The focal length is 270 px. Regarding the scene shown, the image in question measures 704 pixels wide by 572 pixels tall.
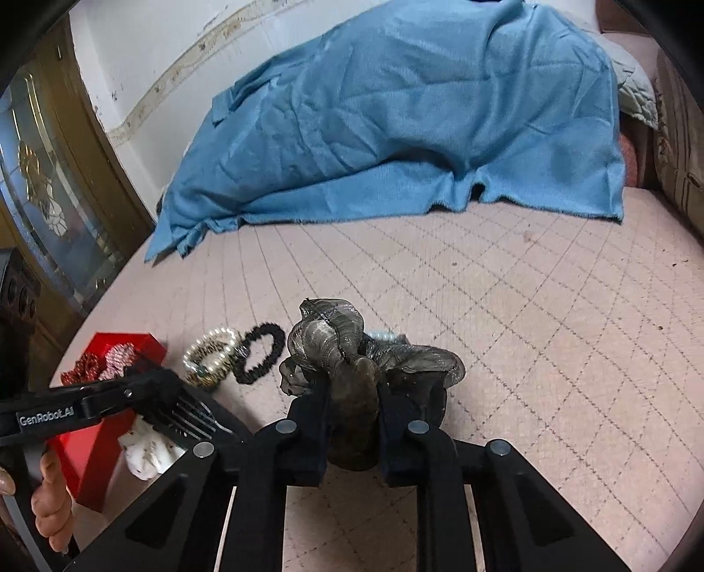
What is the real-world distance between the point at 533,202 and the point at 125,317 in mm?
696

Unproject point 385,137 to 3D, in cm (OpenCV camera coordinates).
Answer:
(5.2, -22.4, 31.3)

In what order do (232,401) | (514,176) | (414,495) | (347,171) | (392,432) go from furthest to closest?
(347,171), (514,176), (232,401), (414,495), (392,432)

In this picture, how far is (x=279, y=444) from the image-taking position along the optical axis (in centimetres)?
6.7

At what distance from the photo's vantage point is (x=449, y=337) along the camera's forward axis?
0.183 meters

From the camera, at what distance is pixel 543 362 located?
141mm

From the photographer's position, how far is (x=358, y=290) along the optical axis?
250 mm

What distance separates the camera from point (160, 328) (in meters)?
0.322

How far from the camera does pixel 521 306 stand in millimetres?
177

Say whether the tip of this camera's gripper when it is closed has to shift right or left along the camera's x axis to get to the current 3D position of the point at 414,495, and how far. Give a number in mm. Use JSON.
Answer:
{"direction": "right", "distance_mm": 36}

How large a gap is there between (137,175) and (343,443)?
4.683 ft

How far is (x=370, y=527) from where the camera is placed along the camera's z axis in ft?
0.365

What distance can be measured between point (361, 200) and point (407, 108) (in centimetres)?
15.0

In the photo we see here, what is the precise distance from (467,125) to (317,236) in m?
0.255

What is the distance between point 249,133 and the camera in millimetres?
408

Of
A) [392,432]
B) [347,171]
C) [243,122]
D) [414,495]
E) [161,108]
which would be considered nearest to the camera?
[392,432]

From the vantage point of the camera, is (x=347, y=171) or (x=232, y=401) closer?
(x=232, y=401)

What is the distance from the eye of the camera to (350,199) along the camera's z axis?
1.218 feet

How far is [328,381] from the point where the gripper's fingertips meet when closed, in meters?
0.033

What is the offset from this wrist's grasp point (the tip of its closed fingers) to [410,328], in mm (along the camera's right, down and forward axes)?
(47, -17, 72)

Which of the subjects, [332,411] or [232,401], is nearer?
[332,411]

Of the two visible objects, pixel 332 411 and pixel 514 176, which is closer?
pixel 332 411

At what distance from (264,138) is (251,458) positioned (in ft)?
1.490

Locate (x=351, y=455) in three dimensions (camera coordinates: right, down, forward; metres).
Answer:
(0.002, 0.060, 0.094)

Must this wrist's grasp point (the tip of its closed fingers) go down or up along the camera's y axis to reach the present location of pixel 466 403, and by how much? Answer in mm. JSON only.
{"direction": "down", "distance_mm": 25}

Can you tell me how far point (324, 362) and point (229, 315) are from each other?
0.727 feet

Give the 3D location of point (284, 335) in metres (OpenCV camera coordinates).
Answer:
(-0.056, 0.028, 0.236)
